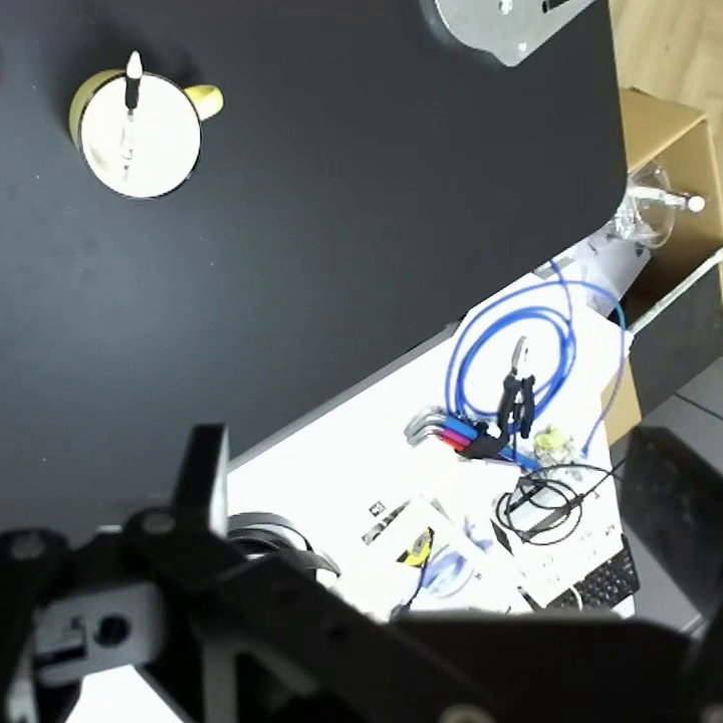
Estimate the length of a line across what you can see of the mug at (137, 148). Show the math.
True size ≈ 9.5 cm
Edge pixels: (128, 196), (153, 73)
Size in pixels = √((153 - 128)² + (196 - 73)²) = 126 px
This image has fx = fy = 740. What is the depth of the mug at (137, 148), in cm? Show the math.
Distance from the camera = focal length · true size / size in pixels = 740 · 9.5 / 126 = 55.8 cm
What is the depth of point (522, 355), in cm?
98.5
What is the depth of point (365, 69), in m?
0.71
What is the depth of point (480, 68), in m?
0.76
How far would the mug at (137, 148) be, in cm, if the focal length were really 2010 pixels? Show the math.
Distance from the camera = focal length · true size / size in pixels = 2010 · 9.5 / 126 = 151.5 cm
